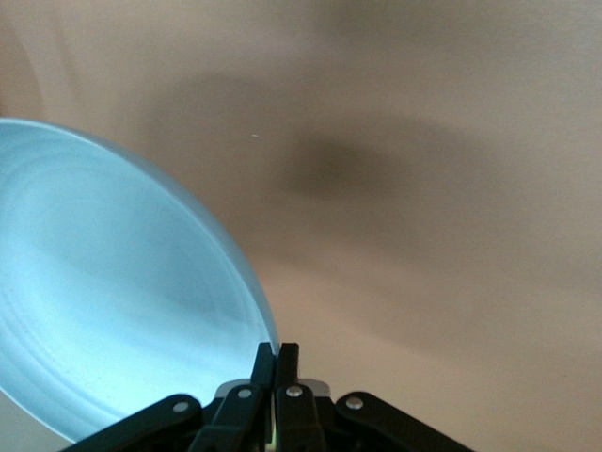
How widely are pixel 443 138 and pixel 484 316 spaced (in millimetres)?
155

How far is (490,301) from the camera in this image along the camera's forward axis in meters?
0.29

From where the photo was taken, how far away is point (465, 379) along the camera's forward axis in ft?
1.12

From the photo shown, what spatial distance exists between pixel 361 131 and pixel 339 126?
0.054 feet

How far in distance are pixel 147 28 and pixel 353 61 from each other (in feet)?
0.54

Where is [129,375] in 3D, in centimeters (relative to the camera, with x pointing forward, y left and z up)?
(20.6, 9.9, -8.4)

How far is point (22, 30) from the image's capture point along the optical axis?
32.3 centimetres

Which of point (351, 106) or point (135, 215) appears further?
point (351, 106)

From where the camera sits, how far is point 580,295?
25.5 centimetres

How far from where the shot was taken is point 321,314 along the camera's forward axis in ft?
1.21

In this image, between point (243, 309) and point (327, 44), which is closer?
point (243, 309)

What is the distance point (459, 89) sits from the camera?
21.7cm

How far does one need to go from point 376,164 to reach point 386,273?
0.325ft

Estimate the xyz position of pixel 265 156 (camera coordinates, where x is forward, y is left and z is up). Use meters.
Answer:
(0.295, 0.031, 0.057)

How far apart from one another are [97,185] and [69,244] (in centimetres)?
4.5

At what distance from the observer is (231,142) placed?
30.1 centimetres

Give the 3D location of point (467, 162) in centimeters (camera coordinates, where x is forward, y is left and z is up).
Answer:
(23.8, -10.7, 4.3)

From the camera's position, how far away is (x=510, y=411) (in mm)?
341

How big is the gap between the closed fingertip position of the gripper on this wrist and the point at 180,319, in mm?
59

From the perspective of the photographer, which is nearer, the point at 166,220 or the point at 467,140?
the point at 166,220

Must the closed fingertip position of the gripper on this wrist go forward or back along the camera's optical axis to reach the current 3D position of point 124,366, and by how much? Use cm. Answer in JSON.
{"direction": "forward", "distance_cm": 4.2}

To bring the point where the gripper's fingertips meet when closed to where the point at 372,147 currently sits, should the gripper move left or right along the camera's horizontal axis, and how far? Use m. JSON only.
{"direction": "right", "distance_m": 0.059}

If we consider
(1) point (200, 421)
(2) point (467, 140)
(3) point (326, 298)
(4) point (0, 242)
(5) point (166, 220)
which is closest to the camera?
(1) point (200, 421)

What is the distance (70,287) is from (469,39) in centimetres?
26.0

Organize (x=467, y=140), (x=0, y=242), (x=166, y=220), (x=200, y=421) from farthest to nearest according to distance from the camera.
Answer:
(x=467, y=140), (x=0, y=242), (x=166, y=220), (x=200, y=421)

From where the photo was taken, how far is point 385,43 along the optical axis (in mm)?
219

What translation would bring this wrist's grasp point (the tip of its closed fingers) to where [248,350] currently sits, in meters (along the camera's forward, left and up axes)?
(0.013, 0.016, 0.000)
